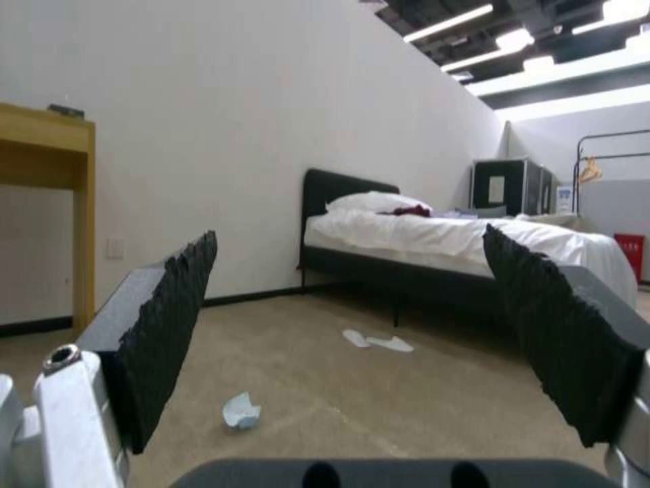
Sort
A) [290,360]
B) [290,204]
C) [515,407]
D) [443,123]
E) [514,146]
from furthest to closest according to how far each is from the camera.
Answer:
[514,146]
[443,123]
[290,204]
[290,360]
[515,407]

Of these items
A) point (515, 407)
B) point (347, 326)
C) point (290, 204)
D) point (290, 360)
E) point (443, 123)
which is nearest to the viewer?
point (515, 407)

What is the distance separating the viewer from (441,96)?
4.374 m

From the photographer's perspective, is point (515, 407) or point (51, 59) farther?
point (51, 59)

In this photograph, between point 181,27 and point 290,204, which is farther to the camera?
point 290,204

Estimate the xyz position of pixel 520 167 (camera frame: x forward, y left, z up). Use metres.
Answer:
(4.594, -2.727, 0.787)

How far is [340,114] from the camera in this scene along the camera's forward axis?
3.085 m

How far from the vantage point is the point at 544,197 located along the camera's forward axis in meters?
5.155

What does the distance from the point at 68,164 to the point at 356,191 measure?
7.334ft

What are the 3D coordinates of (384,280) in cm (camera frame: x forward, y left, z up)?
(222.0, -40.0, -19.5)

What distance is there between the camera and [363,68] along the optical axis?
328.9 cm

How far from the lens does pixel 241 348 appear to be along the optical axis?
164.7 cm

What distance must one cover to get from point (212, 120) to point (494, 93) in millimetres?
7277

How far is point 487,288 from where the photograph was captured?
5.729 ft

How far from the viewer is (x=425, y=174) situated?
4.179m

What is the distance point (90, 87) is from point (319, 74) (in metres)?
1.716

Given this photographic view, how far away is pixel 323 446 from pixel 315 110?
231.2 cm

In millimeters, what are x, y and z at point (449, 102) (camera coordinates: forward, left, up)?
(4513, -1697, 1434)

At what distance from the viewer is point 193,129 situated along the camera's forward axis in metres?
2.166

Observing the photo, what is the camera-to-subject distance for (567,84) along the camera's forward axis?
21.513ft

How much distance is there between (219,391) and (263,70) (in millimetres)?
1888

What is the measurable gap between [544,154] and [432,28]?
276.4 cm
